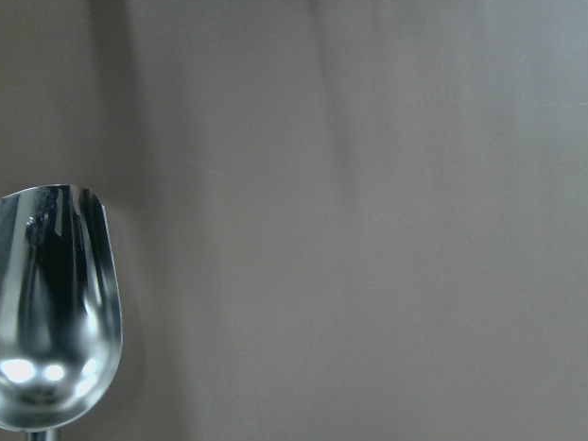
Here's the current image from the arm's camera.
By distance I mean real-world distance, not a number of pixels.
As the crow flies, the point at x=115, y=140 to the point at x=195, y=299 is 0.12 m.
The camera is separated from the point at x=398, y=116 by 0.31 m.
From the look of it, the point at x=195, y=299 is 0.31 m from the camera.
Looking through the camera, the point at x=295, y=430 is about 0.32 m away.
The point at x=141, y=54 sits 0.29 m from the camera.
Going straight from the point at x=398, y=116 to the point at x=141, y=54 covers 0.18 m.
The camera sees the point at x=115, y=140 at a depth of 0.30 m.
